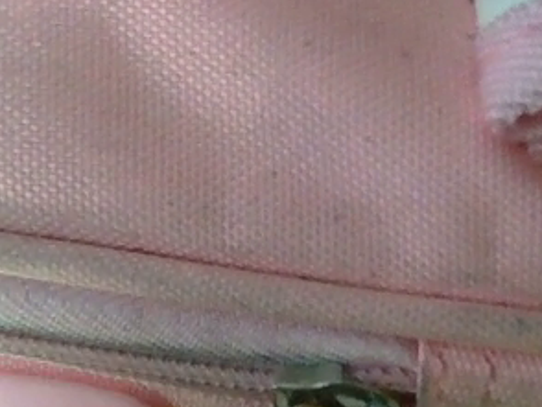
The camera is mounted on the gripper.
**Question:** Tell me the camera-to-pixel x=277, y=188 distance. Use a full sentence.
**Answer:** The camera sees pixel x=277, y=188 at a depth of 7.5 cm.

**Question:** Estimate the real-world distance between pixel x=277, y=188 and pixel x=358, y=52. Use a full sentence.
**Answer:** distance from pixel x=277, y=188 to pixel x=358, y=52 is roughly 1.7 cm

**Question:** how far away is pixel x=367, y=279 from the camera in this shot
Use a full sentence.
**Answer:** Pixel x=367, y=279 lies at roughly 7.4 cm from the camera.

